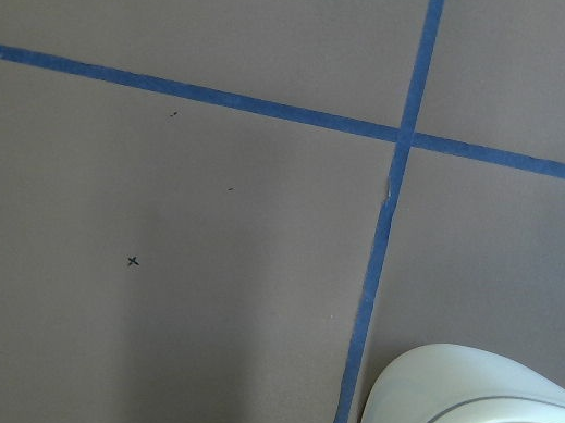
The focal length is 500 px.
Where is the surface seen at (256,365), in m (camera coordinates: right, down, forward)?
(-0.019, 0.109, 0.353)

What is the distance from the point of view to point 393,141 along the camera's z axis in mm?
347

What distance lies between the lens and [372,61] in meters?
0.348

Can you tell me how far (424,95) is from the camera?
0.346 meters

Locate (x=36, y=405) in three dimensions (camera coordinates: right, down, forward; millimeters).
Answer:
(-177, 140, 360)

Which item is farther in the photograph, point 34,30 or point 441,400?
point 34,30

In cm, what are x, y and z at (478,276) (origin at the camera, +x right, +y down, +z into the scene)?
(13.6, 4.5, 34.6)

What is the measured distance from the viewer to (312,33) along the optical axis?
1.146 ft

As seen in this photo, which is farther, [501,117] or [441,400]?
[501,117]

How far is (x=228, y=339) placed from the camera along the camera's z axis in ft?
1.162

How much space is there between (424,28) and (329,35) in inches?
2.54

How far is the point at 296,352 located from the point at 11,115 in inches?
10.31

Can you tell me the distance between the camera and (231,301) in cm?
35.4

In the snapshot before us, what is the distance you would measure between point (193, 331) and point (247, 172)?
119mm

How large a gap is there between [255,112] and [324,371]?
18.8 centimetres

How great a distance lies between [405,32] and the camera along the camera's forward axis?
1.137 feet

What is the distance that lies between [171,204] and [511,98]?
0.245 meters

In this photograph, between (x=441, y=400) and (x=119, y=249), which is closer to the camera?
(x=441, y=400)

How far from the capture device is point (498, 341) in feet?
1.135

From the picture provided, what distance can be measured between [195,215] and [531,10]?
269 mm

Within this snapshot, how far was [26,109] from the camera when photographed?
0.359 meters
